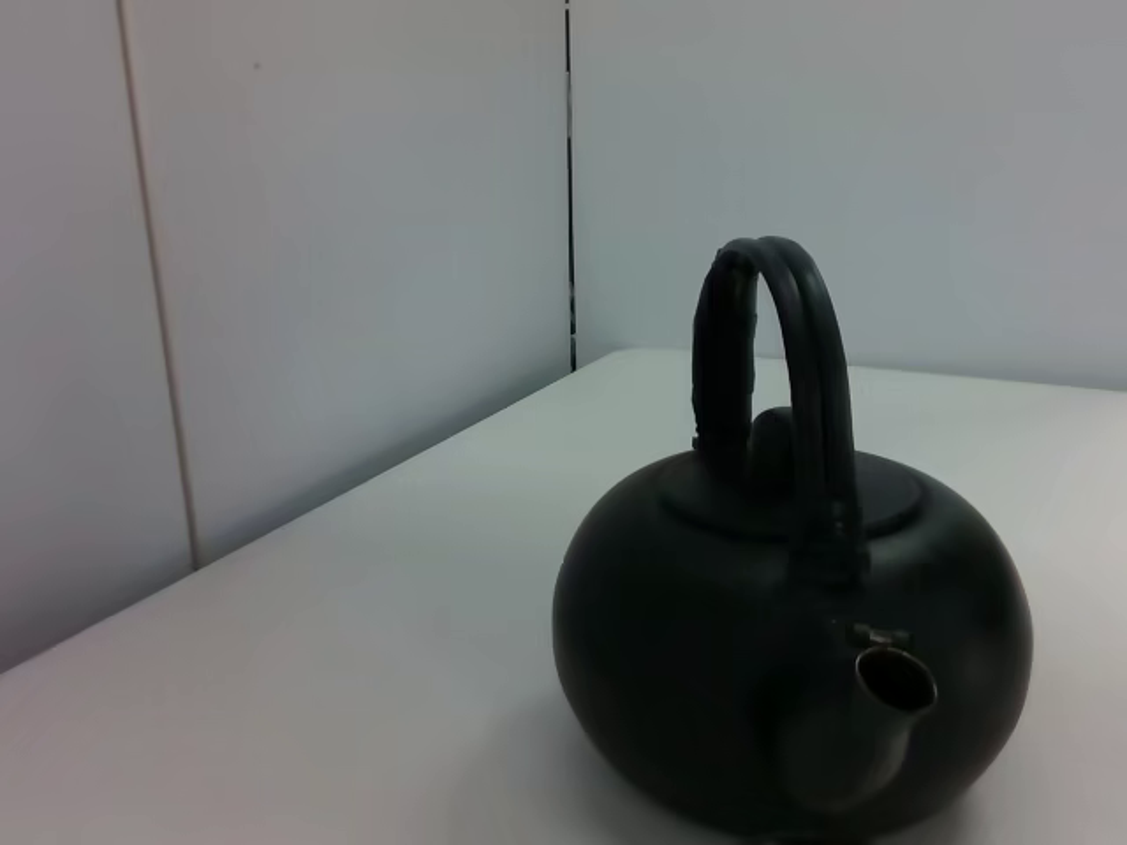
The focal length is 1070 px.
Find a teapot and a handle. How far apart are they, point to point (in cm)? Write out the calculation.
Teapot: pixel (793, 629), depth ≈ 25.3 cm
Handle: pixel (832, 553), depth ≈ 25.8 cm
Offset across the image ≈ 2.0 cm
Depth offset = 25.8 - 25.3 = 0.5 cm
Straight-line distance = sqrt(offset across the image^2 + depth offset^2) = sqrt(2.0^2 + 0.5^2) = 2.1 cm
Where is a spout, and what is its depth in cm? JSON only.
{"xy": [842, 749], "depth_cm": 23.5}
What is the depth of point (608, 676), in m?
0.282
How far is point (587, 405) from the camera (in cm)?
70.1
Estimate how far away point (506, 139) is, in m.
0.701
